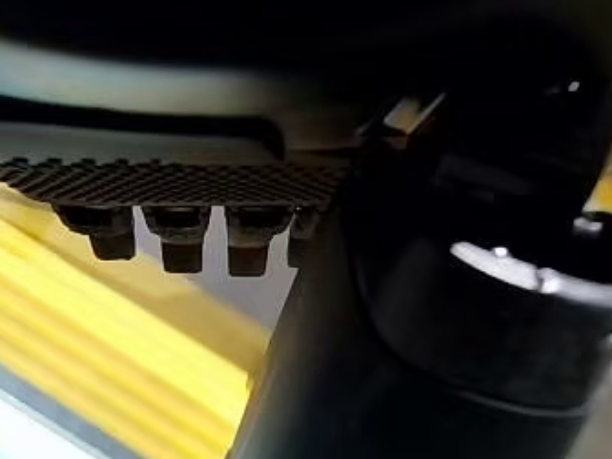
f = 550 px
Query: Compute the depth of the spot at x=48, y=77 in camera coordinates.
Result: around 56 mm
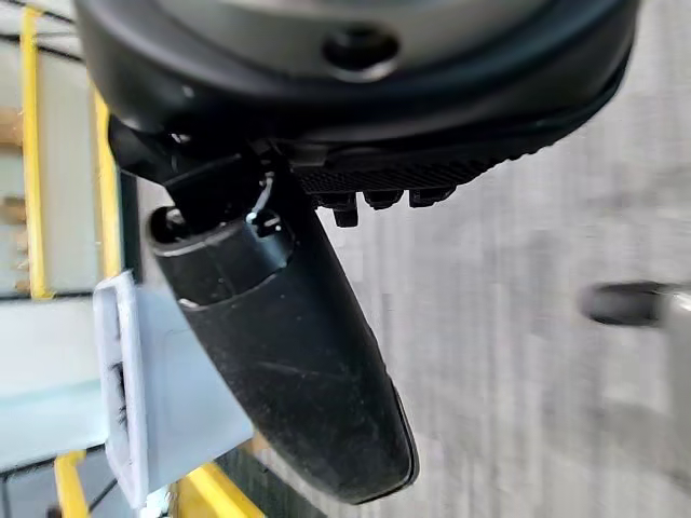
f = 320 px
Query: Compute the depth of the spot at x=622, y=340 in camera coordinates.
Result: around 494 mm
